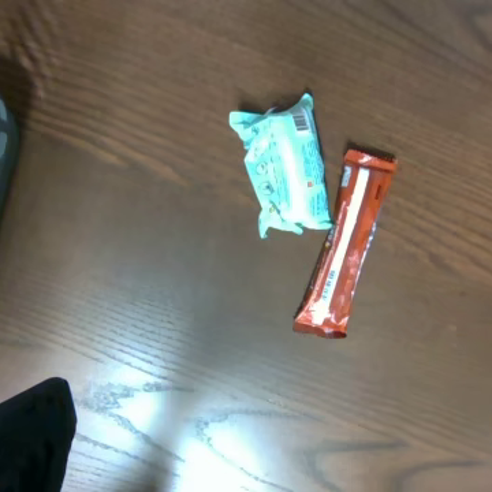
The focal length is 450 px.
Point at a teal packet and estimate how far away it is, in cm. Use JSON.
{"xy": [276, 134], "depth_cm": 38.5}
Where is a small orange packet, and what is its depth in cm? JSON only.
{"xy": [368, 171], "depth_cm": 41.6}
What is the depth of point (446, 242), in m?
0.45
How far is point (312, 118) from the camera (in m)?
0.40
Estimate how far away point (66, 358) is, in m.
0.41
